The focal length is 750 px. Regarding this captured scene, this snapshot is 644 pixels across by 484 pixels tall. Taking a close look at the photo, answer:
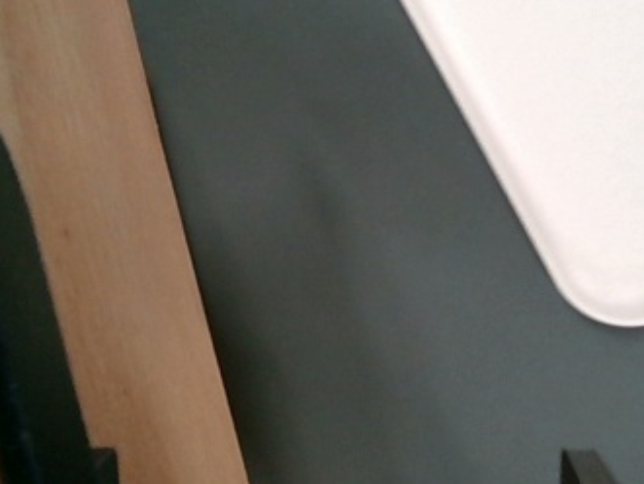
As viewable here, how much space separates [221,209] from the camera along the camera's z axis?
40.5 cm

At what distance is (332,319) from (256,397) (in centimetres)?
6.5

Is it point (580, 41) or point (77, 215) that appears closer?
point (77, 215)

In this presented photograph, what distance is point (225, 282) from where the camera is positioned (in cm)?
41.1

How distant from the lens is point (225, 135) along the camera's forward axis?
0.397 m

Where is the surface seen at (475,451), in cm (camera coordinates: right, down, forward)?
(7.7, 10.5, 37.5)

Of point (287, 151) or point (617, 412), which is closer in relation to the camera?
point (617, 412)

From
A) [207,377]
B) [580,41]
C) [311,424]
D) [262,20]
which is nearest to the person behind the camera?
[207,377]

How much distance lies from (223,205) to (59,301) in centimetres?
22.2

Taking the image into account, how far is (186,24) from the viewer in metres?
0.395

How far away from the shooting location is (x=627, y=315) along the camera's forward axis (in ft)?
1.094

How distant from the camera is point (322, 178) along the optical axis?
0.381 m

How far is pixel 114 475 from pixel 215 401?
8.6 centimetres

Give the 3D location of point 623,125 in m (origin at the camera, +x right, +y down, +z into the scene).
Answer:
(0.134, -0.052, 0.323)

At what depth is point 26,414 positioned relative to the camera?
11.1 centimetres

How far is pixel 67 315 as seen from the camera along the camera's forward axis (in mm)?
186

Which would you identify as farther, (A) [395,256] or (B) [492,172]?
(A) [395,256]

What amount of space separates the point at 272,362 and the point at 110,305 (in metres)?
0.214

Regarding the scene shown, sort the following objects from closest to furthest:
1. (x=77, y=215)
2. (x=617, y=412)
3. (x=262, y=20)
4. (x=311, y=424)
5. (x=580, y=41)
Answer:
(x=77, y=215) < (x=580, y=41) < (x=617, y=412) < (x=262, y=20) < (x=311, y=424)

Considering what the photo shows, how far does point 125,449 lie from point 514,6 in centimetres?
25.2

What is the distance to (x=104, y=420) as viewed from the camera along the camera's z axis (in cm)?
18.7

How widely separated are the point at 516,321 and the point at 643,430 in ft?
0.251

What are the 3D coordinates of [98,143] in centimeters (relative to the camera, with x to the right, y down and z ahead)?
(-6.2, -2.8, 21.5)
